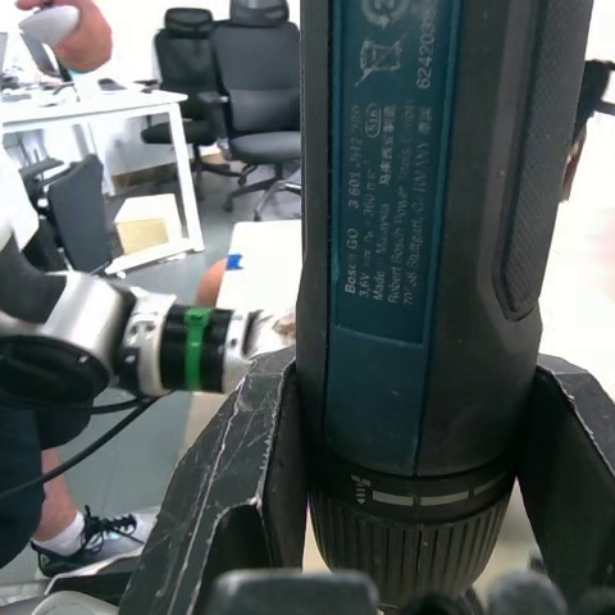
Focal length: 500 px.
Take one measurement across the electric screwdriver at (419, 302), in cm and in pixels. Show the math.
Physical size ~ 3.2 cm
Endpoints: (299, 300), (537, 305)
Size in pixels = sqrt((537 - 299)**2 + (305 - 300)**2) = 238 px
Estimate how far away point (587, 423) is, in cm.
6.5
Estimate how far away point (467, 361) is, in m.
0.065
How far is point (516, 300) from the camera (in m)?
0.065
